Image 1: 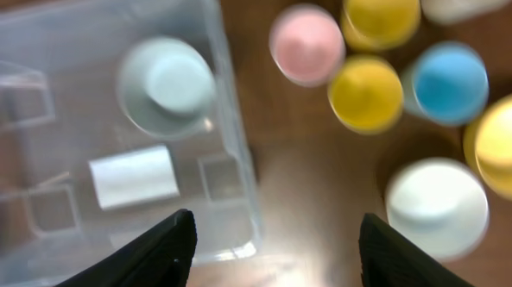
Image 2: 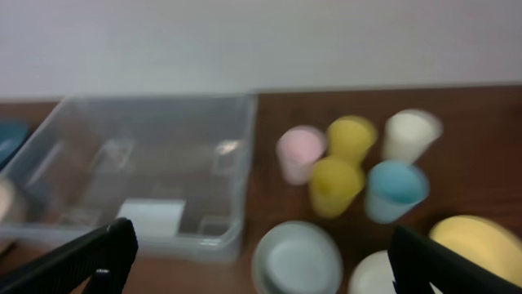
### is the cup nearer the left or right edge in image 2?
right

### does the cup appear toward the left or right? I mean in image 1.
right

